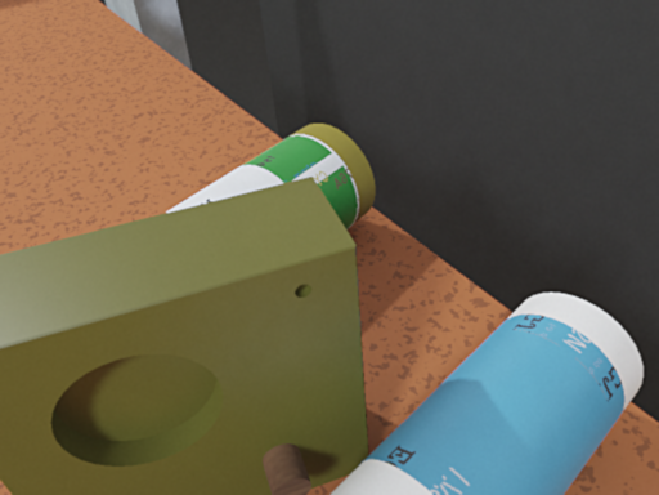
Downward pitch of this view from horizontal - 39 deg
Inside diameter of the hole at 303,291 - 0.5 cm
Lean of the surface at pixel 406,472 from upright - 77 deg
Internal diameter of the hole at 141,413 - 4.7 cm
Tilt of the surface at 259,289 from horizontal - 90 deg
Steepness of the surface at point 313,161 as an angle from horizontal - 27 deg
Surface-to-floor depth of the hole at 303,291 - 0.3 cm
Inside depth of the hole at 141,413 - 1.0 cm
